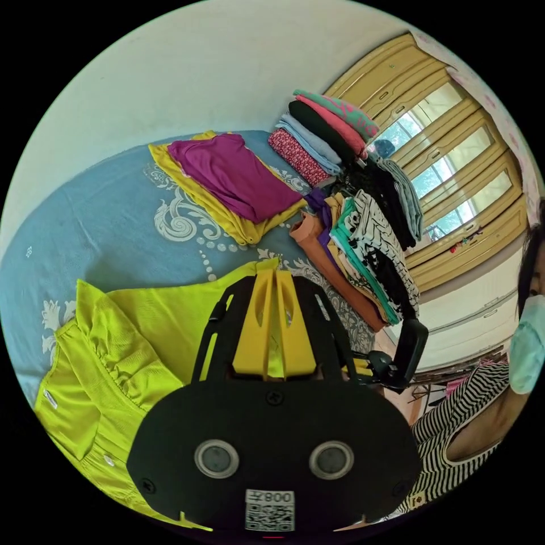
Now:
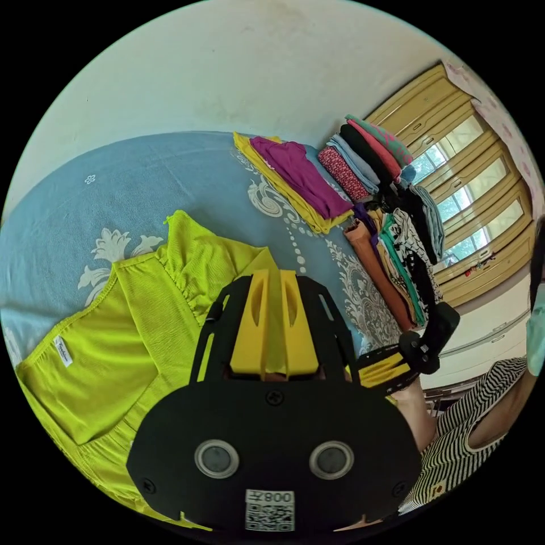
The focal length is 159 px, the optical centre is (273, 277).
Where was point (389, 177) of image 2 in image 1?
[351, 154]
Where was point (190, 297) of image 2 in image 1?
[102, 356]
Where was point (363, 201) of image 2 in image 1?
[321, 185]
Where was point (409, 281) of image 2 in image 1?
[373, 281]
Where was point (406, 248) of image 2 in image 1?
[366, 245]
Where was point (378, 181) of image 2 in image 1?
[339, 160]
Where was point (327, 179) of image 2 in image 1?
[276, 167]
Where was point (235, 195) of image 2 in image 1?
[139, 228]
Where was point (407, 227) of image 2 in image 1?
[368, 215]
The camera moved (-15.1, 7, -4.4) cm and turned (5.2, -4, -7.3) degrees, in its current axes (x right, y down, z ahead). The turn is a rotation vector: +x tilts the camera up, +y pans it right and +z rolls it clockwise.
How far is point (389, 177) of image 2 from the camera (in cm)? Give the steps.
In image 1: (351, 154)
Lens distortion: too large to triangulate
Depth by eye: about 61.8 cm
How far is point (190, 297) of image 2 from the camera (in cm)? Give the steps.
In image 1: (102, 356)
Lens distortion: too large to triangulate
Depth by eye: about 18.0 cm
